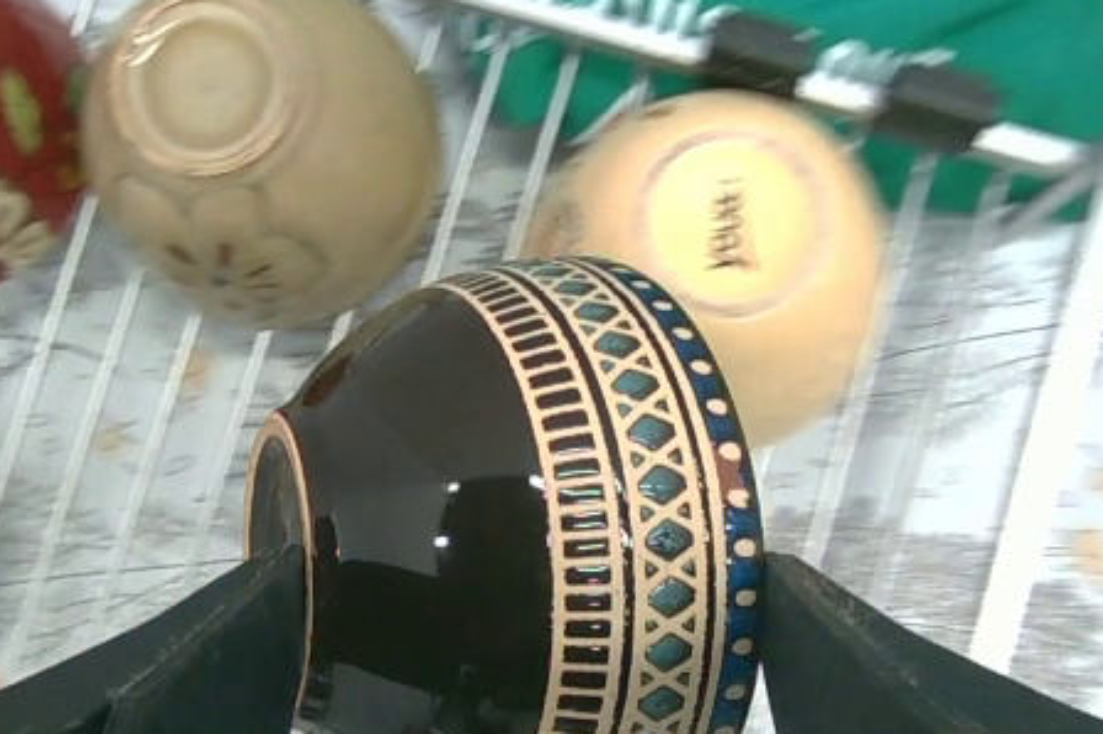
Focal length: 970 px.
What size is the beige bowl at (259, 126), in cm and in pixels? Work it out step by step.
Real size ≈ 9.8 cm
Opposite edges: (144, 260), (381, 23)
Size in the image = √((381 - 144)² + (260 - 23)²) = 335 px
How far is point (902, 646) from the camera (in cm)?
10.3
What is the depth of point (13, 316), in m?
0.362
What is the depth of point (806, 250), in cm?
24.1
